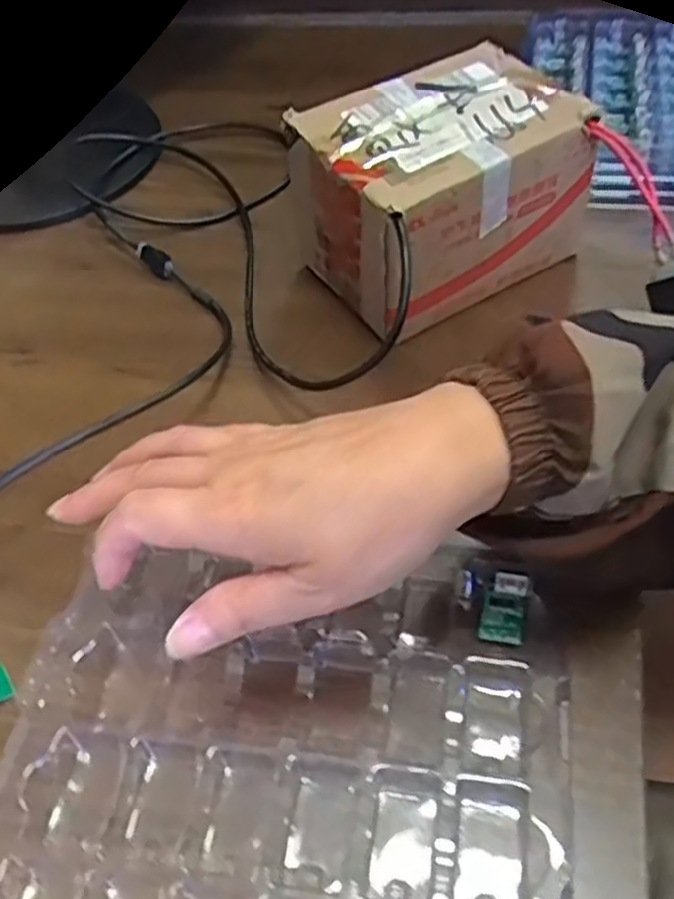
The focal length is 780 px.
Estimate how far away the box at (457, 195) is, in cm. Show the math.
Endpoints: (297, 220), (599, 114)
True size: about 18.3 cm
Size in the image = sqrt((599 - 297)^2 + (220 - 114)^2) = 320 px
Distance from the camera = focal length * true size / size in the image = 780 * 18.3 / 320 = 44.6 cm
